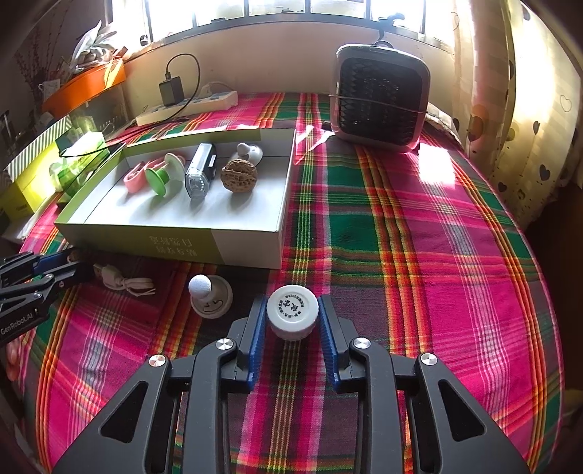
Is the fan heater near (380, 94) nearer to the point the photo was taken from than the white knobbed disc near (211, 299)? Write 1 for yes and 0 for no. 0
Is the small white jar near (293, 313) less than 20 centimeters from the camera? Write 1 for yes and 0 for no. 1
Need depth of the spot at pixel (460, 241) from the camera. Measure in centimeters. 15.6 centimeters
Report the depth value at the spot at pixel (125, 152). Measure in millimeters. 228 millimeters
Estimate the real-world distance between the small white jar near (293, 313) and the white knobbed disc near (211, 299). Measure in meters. 0.044 meters
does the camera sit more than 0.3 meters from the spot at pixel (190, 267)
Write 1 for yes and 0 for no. 0
